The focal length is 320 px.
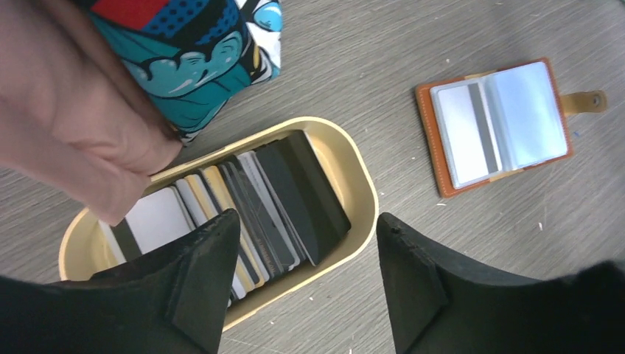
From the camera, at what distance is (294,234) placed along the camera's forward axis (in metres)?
0.222

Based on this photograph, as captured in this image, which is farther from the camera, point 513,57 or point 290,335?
point 513,57

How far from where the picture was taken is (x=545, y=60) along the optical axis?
1.083 ft

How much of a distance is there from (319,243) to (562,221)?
28.3cm

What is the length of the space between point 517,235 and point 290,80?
26.7 cm

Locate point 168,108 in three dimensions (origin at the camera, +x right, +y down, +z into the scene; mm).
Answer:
(-65, -32, 142)

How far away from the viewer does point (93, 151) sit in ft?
0.398

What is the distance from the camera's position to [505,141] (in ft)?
0.992

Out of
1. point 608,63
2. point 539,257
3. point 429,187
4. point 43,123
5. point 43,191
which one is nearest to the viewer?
point 43,123

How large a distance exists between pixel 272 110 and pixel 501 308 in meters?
0.221

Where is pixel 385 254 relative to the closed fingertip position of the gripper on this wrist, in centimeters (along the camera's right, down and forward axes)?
(3.2, 1.2, -2.3)

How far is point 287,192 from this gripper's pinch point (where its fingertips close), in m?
0.073

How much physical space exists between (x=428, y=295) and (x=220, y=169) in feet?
0.522

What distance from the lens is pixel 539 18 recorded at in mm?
340

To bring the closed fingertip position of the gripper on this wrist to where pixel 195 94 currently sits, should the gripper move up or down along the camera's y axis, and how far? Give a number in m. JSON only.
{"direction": "up", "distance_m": 0.055}

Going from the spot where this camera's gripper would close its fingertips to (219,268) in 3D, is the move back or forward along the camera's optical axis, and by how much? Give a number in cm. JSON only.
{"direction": "back", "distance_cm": 3.4}

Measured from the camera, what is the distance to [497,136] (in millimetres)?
300

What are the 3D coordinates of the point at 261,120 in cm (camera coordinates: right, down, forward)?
(-3.9, -4.5, 24.7)

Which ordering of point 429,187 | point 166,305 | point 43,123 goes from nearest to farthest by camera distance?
point 166,305
point 43,123
point 429,187

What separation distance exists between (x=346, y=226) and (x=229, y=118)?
0.390ft

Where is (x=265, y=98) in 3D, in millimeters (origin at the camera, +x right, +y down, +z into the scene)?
(-36, -63, 249)

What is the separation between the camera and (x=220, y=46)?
11.5 cm

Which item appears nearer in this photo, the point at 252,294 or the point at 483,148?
the point at 252,294

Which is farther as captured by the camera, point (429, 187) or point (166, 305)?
point (429, 187)

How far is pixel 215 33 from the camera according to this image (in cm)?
10.7

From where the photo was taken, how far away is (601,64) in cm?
36.4

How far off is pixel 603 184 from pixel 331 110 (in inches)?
13.01
